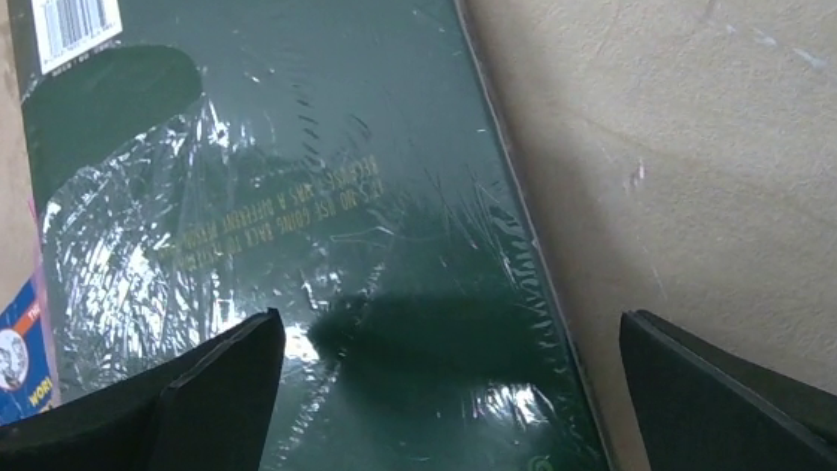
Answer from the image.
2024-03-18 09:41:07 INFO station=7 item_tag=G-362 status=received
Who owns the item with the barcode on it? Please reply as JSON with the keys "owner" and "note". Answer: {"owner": null, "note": "The photo can't show who owns it."}
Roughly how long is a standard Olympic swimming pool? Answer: A standard Olympic swimming pool is 50 metres long.
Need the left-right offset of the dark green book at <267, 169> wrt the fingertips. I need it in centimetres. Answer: left by 4.9
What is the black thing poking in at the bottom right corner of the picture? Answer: It looks like one of the gripper's own fingers.
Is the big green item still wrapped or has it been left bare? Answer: It appears to be still wrapped in shiny, wrinkled clear plastic.
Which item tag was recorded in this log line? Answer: The item tag recorded was G-362.
